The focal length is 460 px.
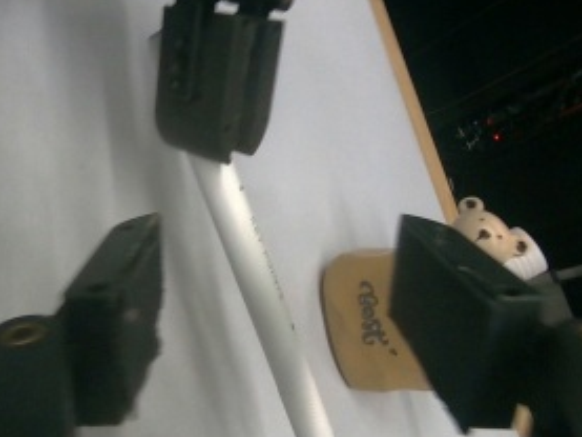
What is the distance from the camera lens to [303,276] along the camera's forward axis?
0.867 ft

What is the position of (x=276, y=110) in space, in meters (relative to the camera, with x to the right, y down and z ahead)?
(-0.011, -0.072, 0.307)

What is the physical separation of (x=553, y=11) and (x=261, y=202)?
1339 mm

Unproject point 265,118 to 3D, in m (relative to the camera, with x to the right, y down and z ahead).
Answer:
(-0.008, -0.031, 0.141)

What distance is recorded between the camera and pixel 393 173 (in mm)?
403

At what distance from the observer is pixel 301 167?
30.4 cm

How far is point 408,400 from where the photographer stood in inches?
11.66

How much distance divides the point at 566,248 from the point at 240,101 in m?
1.75

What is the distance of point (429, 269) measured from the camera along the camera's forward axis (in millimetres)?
85

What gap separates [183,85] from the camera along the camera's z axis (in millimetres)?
120

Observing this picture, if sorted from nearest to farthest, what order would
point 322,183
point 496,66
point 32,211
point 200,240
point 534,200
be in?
point 32,211 < point 200,240 < point 322,183 < point 496,66 < point 534,200

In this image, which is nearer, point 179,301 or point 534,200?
point 179,301

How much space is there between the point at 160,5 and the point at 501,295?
0.829 feet

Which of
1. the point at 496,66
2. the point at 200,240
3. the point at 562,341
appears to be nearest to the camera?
the point at 562,341

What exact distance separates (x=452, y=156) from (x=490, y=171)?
0.19 meters

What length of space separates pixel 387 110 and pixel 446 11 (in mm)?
1206

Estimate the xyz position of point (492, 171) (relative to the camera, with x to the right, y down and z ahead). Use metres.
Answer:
(0.816, -0.193, 1.991)

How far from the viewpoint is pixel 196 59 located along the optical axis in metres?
0.12

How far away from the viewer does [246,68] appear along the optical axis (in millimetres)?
123

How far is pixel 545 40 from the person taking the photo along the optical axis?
130.4cm

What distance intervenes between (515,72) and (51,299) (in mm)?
1481

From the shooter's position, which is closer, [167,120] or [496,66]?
[167,120]
